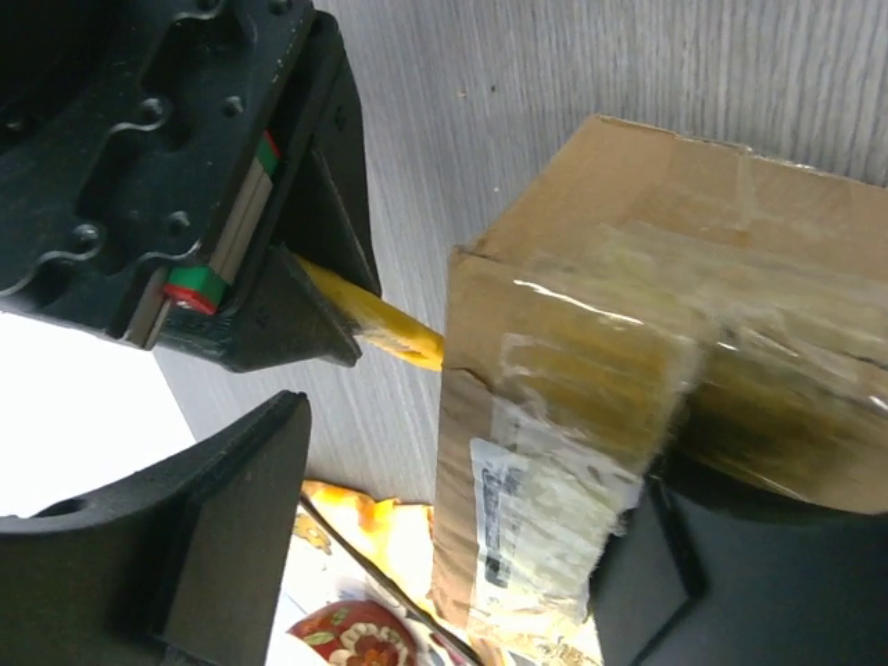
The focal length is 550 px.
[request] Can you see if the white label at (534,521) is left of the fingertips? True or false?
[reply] false
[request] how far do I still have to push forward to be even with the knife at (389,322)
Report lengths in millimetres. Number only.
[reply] 19
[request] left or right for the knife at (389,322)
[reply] left
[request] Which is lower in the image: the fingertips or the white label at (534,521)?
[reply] the white label at (534,521)
